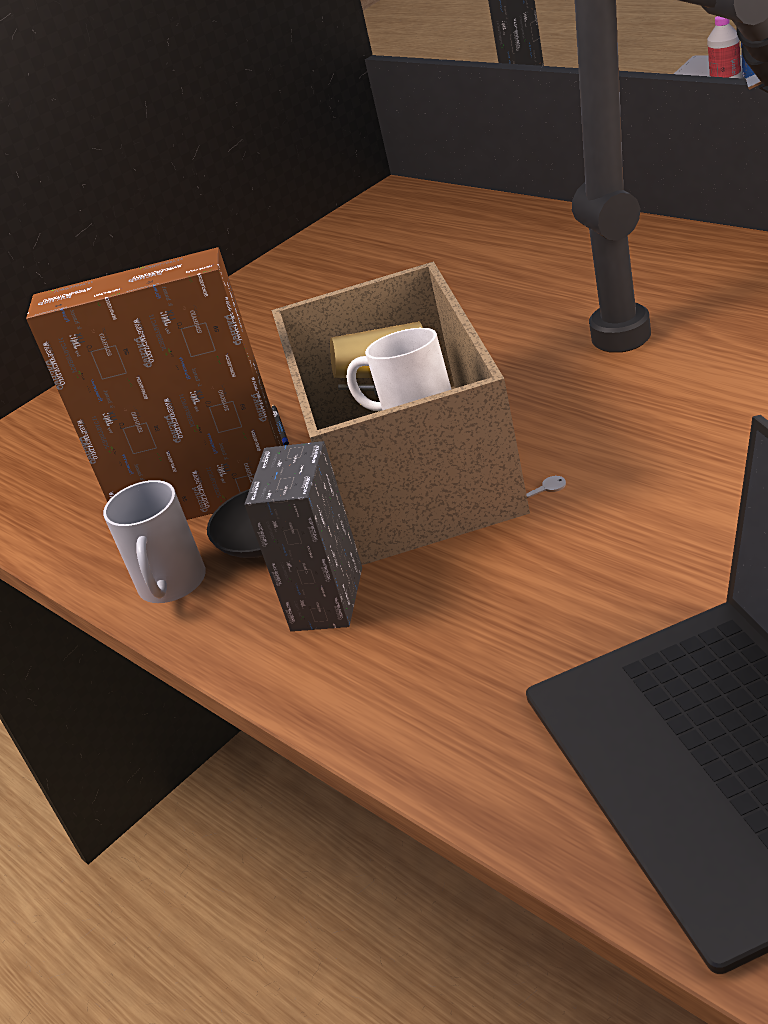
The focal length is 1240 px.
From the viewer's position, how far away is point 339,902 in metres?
1.947

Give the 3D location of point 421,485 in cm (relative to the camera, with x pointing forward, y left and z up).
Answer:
(126.8, -3.8, 2.7)

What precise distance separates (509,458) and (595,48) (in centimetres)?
45.8

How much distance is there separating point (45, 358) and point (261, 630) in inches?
14.63

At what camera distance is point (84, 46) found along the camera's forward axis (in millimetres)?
1687

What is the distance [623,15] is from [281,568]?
4.627 m

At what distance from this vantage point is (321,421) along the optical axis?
1540mm

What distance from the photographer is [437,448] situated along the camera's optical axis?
4.092 ft

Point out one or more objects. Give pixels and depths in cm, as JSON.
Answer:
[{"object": "mug", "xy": [155, 541], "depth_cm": 128.7}]

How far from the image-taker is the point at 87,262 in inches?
70.33

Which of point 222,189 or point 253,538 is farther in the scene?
point 222,189

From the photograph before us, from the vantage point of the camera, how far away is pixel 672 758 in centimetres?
100.1

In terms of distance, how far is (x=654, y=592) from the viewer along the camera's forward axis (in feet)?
3.862

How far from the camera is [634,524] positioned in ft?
4.146

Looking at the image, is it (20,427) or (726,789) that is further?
(20,427)

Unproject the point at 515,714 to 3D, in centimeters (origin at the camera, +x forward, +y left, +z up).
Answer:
(109.3, -11.6, -17.9)

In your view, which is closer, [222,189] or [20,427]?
[20,427]

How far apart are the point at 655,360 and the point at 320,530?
1.805 ft
